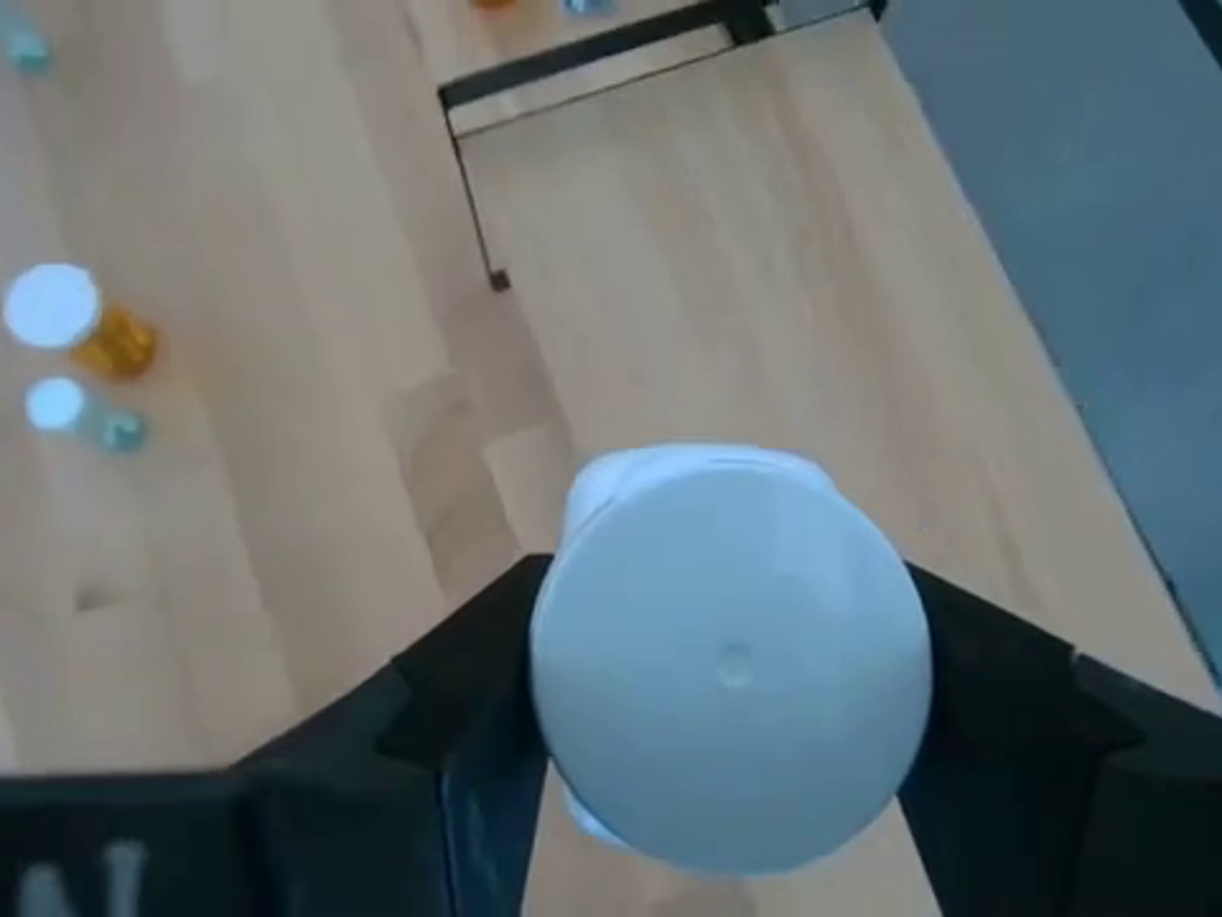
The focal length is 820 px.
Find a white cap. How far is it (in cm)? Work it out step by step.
Position in the image: (52, 304)
Opposite edges: (3, 306), (100, 306)
Span in pixels = 100 - 3 = 97 px
Real span ~ 5.1 cm
Distance = focal length * real span / span in pixels = 820 * 5.1 / 97 = 43.1 cm
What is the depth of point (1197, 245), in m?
1.407
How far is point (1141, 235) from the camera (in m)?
1.408
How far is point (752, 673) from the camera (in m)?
0.077
